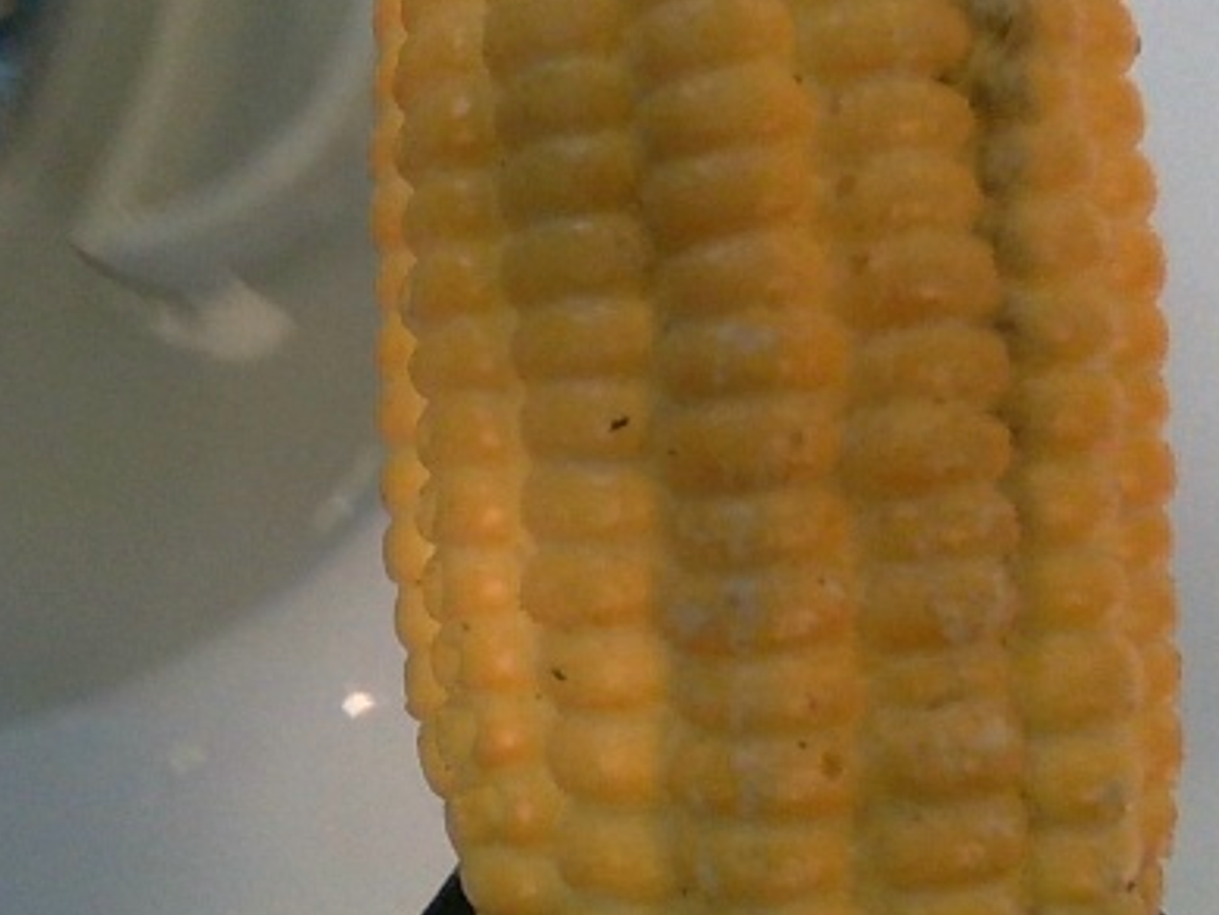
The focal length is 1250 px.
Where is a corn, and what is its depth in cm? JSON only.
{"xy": [775, 481], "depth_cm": 6.2}
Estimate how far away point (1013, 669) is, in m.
0.064
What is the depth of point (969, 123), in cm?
6.3
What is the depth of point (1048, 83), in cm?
6.4
